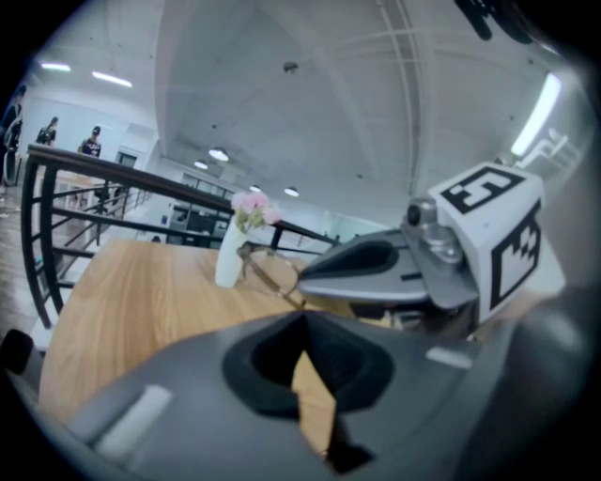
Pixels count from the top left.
> how far away is the surface at column 269, row 183 from the camera in this shot
Answer in a sentence.
That's 6.3 m.
> how far away is the surface at column 296, row 147 from the camera in this shot
Answer in a sentence.
That's 3.9 m.
> how far away is the surface at column 259, row 307 from the camera in this shot
Answer in a sentence.
That's 0.4 m.
> how far away is the surface at column 332, row 199 from the camera in this shot
Answer in a sentence.
That's 5.4 m.
